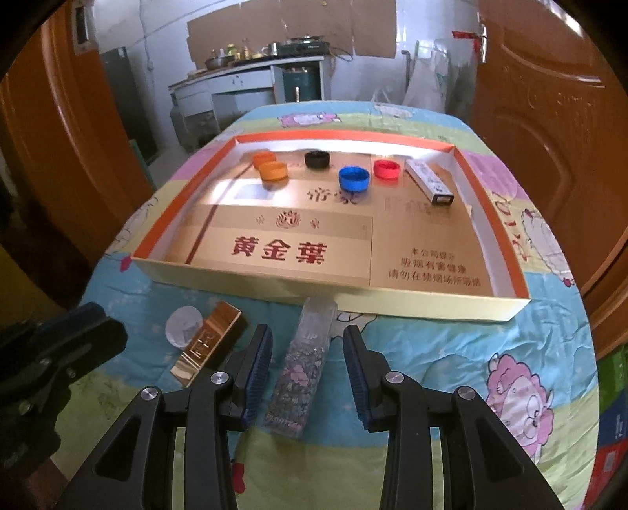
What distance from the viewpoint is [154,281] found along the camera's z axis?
182mm

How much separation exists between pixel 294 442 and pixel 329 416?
25mm

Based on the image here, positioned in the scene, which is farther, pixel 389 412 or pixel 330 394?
pixel 330 394

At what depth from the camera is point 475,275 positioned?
0.526 ft

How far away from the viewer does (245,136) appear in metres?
0.29

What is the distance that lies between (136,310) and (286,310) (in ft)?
0.43

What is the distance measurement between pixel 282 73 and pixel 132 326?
1764 millimetres

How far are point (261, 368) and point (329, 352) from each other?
0.06m

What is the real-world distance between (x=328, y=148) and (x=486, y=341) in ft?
0.90

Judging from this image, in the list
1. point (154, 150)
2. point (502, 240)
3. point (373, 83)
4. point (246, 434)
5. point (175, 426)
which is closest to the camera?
point (175, 426)

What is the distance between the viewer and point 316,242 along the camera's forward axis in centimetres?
18.9

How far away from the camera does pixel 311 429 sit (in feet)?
0.36

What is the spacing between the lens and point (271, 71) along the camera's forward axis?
117.0 cm

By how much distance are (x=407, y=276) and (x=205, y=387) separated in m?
0.15

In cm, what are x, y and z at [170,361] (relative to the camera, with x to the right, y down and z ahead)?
(-9.6, 6.5, 13.9)

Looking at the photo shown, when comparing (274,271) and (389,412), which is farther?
(274,271)

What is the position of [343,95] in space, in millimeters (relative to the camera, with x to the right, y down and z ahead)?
(272, -1387, 1574)

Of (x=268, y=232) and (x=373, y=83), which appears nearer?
(x=268, y=232)

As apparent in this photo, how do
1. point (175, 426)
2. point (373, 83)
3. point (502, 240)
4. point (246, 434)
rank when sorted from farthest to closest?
point (373, 83) > point (502, 240) > point (246, 434) > point (175, 426)

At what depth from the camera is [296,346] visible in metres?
0.13

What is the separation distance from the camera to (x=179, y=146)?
213.3 centimetres

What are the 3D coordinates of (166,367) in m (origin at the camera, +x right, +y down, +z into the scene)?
(-0.099, 0.068, 0.137)

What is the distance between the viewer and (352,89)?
1521 mm
